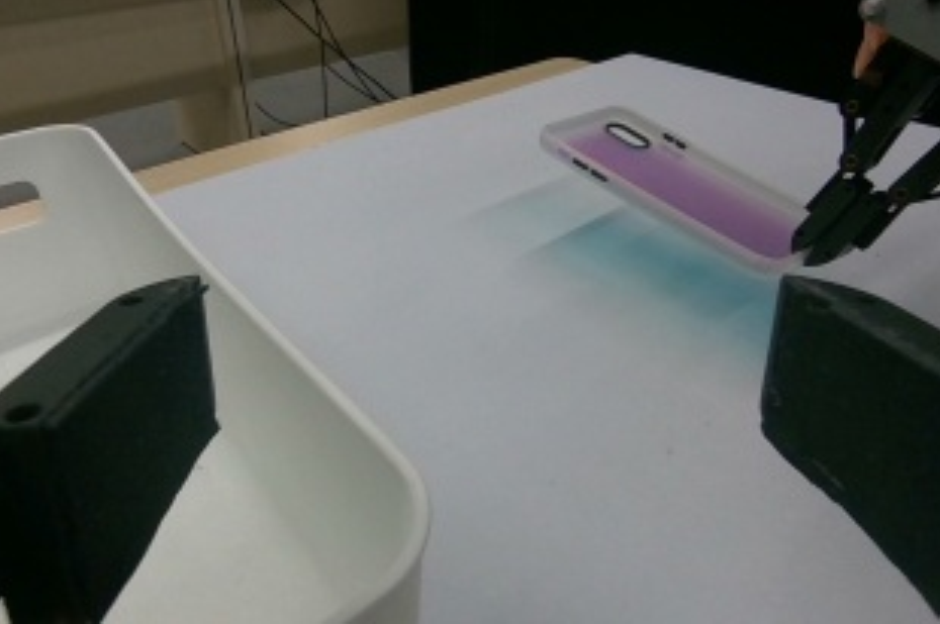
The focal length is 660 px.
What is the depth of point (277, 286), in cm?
35.4
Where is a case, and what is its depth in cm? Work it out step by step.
Position in the image: (680, 180)
Edge pixels: (566, 120), (791, 246)
Span in pixels = √((791 - 566)² + (246 - 120)²) = 258 px
Physical span ≈ 13.4 cm
Distance from the camera = focal length · physical span / span in pixels = 660 · 13.4 / 258 = 34.3 cm
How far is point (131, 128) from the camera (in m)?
2.231
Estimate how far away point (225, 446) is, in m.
0.253
